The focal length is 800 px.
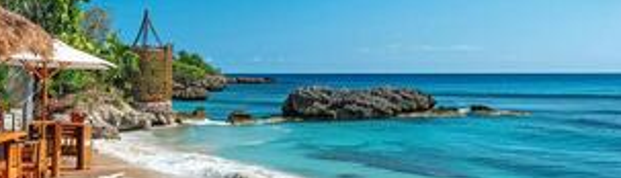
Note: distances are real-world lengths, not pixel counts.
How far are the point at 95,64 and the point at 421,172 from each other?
7139 millimetres

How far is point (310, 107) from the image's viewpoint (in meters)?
34.1

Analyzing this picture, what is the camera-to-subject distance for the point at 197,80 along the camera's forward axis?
55.6 m

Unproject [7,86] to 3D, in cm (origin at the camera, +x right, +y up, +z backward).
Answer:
(-636, 6, -1609)

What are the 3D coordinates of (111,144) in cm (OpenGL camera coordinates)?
(-457, -126, -1784)

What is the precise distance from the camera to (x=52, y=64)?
10180 millimetres

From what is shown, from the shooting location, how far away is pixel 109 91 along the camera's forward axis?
2587 cm

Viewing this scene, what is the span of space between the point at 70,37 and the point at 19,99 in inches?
144

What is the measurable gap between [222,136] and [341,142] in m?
3.41

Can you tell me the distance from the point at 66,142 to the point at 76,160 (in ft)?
1.17

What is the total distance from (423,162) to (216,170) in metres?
5.31

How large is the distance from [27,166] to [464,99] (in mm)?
54831

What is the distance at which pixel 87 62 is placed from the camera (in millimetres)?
10055

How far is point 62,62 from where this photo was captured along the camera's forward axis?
378 inches

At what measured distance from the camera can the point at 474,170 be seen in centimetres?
1599

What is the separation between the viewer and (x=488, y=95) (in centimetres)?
6816

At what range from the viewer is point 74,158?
12.1m

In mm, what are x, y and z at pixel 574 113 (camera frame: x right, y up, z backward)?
(12719, -1266, -41051)
